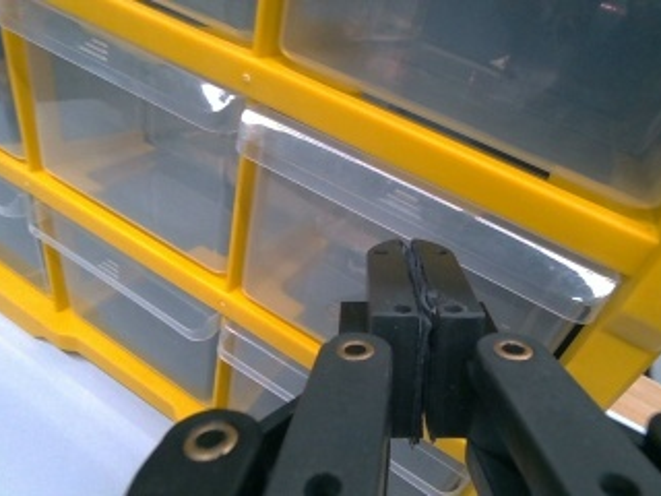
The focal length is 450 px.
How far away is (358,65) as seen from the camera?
124 mm

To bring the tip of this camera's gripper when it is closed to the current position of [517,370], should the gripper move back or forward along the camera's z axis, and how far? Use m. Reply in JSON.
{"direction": "back", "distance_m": 0.047}

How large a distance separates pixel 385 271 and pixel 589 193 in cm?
5.7

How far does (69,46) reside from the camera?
0.165 m

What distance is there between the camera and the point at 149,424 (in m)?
0.263

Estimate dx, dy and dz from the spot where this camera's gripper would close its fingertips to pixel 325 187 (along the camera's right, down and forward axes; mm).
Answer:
(-20, -24, 20)

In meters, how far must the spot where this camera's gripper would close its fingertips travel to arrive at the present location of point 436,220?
0.020

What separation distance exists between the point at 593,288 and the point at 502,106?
5.1 centimetres

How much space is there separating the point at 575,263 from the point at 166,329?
0.195 meters

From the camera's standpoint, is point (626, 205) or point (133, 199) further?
point (133, 199)

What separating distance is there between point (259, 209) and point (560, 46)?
10.7 cm

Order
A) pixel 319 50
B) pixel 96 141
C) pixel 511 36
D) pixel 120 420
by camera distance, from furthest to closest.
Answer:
pixel 120 420, pixel 96 141, pixel 319 50, pixel 511 36

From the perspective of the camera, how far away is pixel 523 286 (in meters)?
0.115

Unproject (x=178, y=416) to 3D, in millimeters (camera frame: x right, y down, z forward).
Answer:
(-81, 91, 248)

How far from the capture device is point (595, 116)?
0.325 feet

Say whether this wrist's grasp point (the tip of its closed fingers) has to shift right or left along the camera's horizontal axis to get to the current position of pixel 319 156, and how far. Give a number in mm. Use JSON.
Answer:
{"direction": "left", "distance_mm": 22}

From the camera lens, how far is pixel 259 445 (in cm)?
5.6

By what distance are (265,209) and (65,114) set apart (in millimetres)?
106

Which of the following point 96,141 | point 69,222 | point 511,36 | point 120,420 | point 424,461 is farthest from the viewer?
point 120,420

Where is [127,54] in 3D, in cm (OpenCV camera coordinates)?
(-6.8, -6.5, 15.6)

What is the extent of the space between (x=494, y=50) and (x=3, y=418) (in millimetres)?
293

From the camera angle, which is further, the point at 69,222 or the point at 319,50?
the point at 69,222

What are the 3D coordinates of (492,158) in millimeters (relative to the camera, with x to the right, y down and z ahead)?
(43, -24, 115)

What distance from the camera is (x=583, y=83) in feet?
0.321

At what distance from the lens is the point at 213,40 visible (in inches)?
5.52

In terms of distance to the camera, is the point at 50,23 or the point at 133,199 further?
the point at 133,199

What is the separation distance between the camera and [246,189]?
6.34 inches
